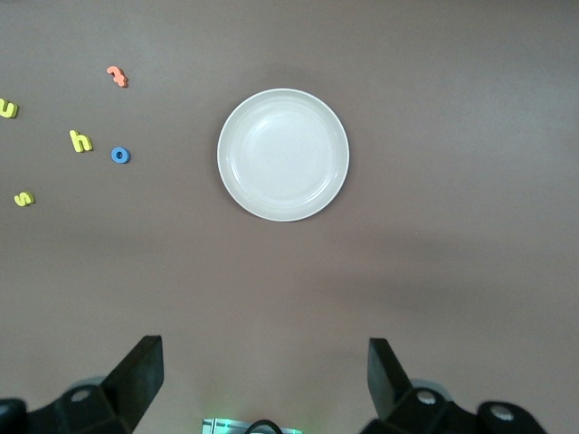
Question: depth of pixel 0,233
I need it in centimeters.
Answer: 58.3

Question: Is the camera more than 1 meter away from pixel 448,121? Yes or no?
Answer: no

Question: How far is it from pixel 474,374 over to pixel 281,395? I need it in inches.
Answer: 14.1

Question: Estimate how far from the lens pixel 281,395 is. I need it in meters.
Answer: 0.656

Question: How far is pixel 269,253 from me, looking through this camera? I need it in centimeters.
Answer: 59.0

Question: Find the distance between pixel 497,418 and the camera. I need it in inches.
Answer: 3.7

